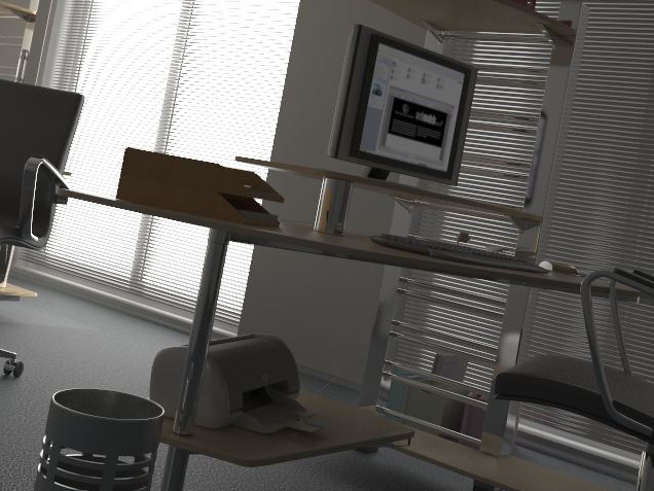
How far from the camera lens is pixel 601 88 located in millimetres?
3687

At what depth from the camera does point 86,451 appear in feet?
5.29

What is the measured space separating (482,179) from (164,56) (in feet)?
7.67

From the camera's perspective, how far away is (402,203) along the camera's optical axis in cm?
304

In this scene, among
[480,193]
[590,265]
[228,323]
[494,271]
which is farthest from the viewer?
[228,323]

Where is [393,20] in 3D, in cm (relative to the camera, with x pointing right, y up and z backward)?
(31, 106, -423)

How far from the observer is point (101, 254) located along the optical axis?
213 inches

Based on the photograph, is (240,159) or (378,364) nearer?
(240,159)

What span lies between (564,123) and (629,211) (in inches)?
36.3

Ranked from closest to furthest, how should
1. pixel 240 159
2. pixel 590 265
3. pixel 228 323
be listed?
pixel 240 159, pixel 590 265, pixel 228 323

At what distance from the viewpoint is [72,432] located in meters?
1.62

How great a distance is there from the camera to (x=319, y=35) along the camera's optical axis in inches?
176

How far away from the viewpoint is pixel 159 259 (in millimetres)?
5114

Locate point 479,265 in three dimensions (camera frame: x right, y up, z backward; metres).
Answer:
(0.35, -0.04, -2.10)

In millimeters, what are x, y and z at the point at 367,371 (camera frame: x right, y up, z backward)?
(139, -428, -3156)

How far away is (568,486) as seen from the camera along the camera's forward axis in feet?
8.73

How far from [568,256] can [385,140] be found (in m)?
1.44

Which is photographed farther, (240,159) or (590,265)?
(590,265)

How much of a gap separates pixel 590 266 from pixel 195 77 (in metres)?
2.48

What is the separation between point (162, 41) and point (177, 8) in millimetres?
244

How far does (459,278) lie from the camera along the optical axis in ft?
13.1

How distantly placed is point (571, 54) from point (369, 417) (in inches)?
50.6
